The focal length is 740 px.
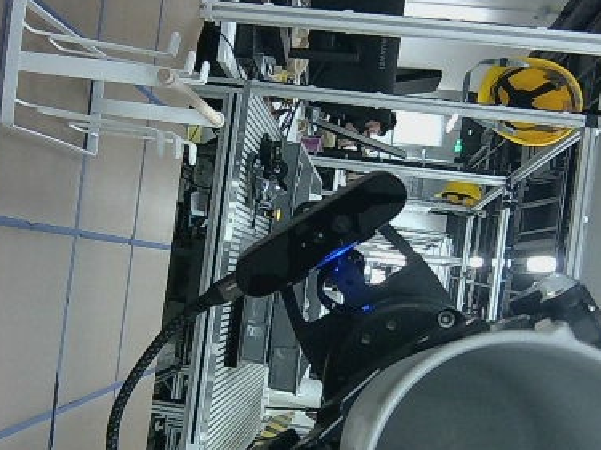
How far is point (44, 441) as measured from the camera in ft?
3.095

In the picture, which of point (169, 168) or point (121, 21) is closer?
point (121, 21)

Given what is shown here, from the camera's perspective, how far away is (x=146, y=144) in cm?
122.6

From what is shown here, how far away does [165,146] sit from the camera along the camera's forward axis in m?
1.355

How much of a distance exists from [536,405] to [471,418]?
0.072 ft

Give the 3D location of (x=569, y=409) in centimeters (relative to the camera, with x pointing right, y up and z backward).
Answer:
(7.1, -4.8, -19.3)

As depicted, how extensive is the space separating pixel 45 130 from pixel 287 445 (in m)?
0.704

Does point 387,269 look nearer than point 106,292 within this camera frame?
Yes

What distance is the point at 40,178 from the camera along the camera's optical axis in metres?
0.864

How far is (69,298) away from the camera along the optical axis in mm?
982

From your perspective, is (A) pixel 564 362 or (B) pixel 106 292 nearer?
(A) pixel 564 362

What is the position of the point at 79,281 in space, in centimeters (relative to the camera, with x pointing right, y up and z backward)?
(-30.1, -7.7, -100.7)

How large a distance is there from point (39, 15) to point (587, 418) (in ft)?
2.531

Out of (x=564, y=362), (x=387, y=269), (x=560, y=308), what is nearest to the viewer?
(x=564, y=362)

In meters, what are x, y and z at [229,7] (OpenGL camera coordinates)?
(-0.136, 0.418, -1.463)

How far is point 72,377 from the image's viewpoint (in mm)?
1013

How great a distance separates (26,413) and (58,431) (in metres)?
0.116

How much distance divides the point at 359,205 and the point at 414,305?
0.173 feet

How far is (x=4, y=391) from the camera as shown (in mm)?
823

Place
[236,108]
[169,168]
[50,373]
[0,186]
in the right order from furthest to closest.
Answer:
1. [236,108]
2. [169,168]
3. [50,373]
4. [0,186]

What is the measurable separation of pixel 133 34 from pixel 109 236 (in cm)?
30.1

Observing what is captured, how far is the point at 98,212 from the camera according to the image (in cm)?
104.8

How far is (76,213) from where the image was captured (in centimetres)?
97.4
